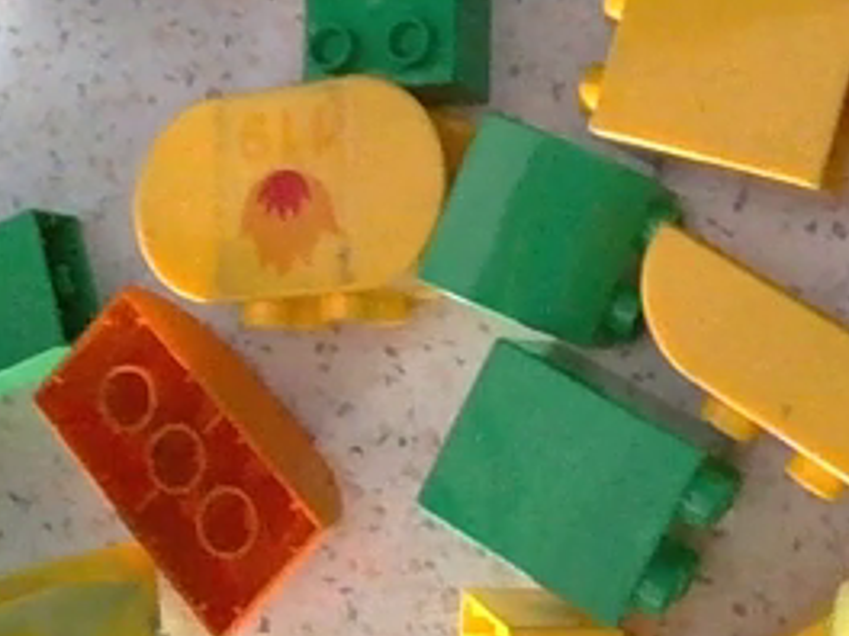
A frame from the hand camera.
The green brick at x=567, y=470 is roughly 1.3 inches across.
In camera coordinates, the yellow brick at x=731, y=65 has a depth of 7.8 inches.
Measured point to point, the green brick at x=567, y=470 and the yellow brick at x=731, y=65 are 2.7 inches apart.
